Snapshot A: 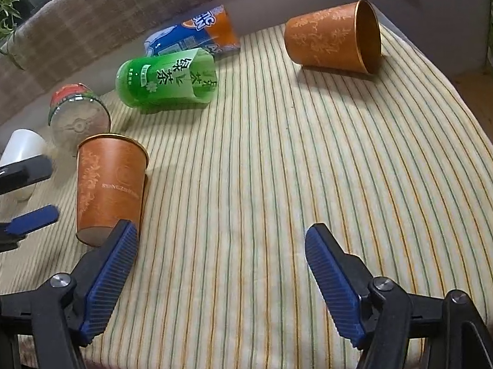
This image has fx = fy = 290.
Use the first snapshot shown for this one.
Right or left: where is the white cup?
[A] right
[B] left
B
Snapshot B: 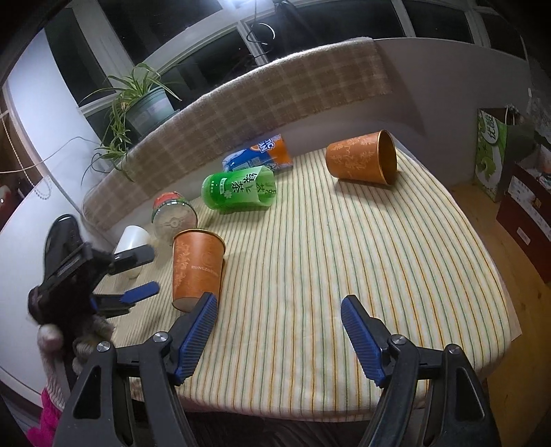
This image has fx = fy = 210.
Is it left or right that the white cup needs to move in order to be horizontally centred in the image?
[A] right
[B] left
A
